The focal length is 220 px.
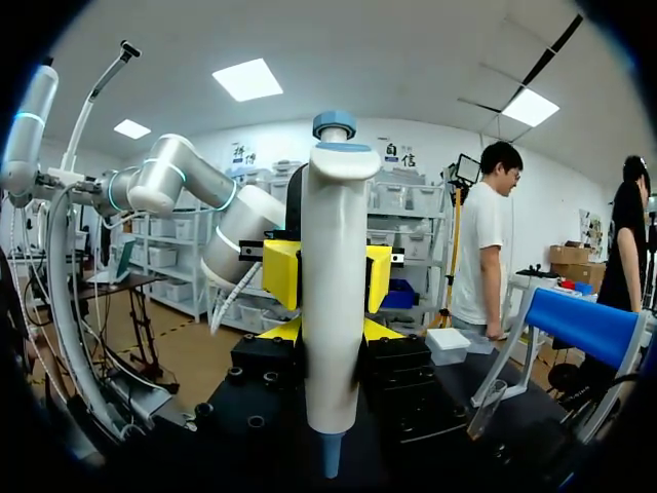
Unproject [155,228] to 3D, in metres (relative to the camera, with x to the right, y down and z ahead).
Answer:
(-2.467, -0.164, 2.260)

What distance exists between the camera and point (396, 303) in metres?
1.724

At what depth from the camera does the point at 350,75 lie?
63.96 inches

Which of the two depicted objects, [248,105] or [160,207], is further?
[248,105]

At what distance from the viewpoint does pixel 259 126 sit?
256.9cm

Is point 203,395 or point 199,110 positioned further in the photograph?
point 199,110

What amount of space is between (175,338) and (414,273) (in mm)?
2639

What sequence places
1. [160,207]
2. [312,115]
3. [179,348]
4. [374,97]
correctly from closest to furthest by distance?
1. [160,207]
2. [179,348]
3. [374,97]
4. [312,115]

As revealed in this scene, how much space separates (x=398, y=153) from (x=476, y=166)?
103.5cm

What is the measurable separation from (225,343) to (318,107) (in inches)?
109.72

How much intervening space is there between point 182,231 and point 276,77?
6.541 ft

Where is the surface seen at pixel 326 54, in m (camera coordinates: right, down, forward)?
(-0.052, -1.589, 1.352)

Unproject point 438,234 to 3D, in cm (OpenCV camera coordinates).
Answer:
(109.6, -5.9, 206.0)

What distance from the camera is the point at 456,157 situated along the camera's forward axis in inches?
87.30

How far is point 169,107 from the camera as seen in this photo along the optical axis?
1.795 metres

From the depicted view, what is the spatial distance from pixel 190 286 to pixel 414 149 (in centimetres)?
339.9

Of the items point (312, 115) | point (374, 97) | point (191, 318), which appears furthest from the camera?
point (312, 115)

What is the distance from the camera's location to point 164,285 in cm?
227.0

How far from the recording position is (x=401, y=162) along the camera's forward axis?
7.548 feet

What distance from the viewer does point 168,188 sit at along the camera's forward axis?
1.208 feet

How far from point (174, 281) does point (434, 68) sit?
12.663ft

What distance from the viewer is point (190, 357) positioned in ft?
4.458

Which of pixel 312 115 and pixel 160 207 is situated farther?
pixel 312 115
